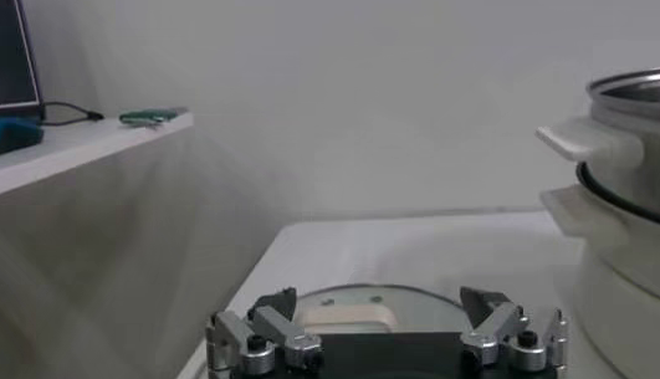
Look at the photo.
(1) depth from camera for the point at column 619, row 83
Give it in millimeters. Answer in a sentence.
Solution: Seen from the camera, the point at column 619, row 83 lies at a depth of 361 mm.
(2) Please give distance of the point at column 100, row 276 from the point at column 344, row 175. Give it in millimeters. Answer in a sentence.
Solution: The vector from the point at column 100, row 276 to the point at column 344, row 175 has a length of 555 mm.
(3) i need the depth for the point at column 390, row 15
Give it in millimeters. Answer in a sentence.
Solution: The point at column 390, row 15 lies at roughly 580 mm from the camera.
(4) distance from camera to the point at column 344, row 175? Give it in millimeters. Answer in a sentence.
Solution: The z-distance from the camera to the point at column 344, row 175 is 673 mm.
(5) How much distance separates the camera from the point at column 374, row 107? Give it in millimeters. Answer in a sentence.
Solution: The point at column 374, row 107 is at a depth of 627 mm.
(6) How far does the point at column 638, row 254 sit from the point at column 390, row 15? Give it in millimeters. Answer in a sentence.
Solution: The actual distance between the point at column 390, row 15 and the point at column 638, row 254 is close to 448 mm.
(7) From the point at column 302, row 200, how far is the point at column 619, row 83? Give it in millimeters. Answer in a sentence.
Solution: The point at column 619, row 83 lies at a distance from the point at column 302, row 200 of about 480 mm.
